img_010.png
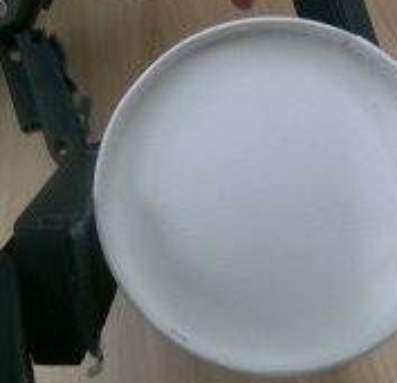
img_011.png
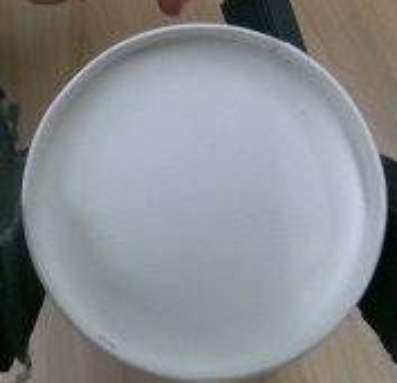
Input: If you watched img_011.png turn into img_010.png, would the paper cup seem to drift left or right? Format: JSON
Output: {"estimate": "right"}
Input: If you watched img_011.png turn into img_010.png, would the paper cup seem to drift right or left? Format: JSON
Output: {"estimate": "right"}
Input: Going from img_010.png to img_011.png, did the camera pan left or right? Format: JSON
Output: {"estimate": "right"}
